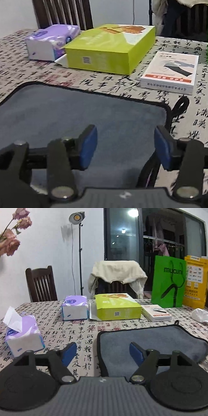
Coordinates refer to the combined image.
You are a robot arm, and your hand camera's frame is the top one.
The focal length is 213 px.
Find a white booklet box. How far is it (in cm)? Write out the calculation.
Location: (171, 72)
Endpoints: (146, 69), (196, 75)
Size in the image = sqrt((196 - 146)^2 + (75 - 69)^2) = 50 px
True size ≈ 9.5 cm
Distance = focal length * true size / size in the image = 213 * 9.5 / 50 = 40.5 cm
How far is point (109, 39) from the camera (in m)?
0.482
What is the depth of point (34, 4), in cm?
94.2
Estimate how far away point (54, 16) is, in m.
1.050
